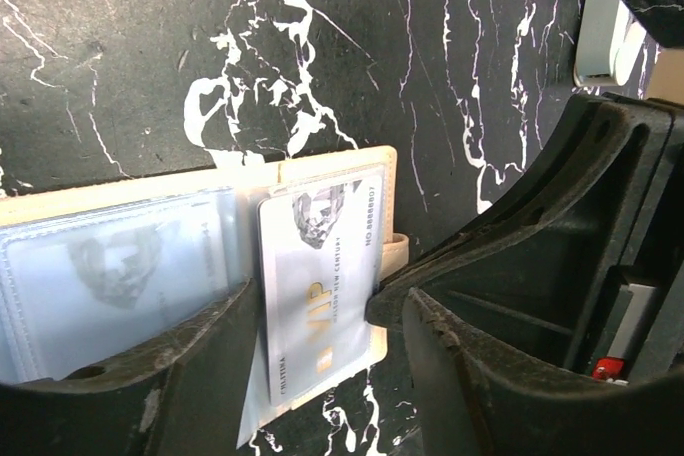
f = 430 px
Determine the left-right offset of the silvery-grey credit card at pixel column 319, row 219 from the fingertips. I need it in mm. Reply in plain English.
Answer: About 3 millimetres left.
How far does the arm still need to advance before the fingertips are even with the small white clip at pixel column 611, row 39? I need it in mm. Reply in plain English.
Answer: The small white clip at pixel column 611, row 39: 188 millimetres.
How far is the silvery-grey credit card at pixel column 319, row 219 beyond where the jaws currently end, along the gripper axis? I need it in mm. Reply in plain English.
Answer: Looks like 24 millimetres.
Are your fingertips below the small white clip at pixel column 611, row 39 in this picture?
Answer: Yes.
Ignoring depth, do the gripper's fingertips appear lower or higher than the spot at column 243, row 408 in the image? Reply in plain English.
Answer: In the image, the gripper's fingertips appear higher than the spot at column 243, row 408.
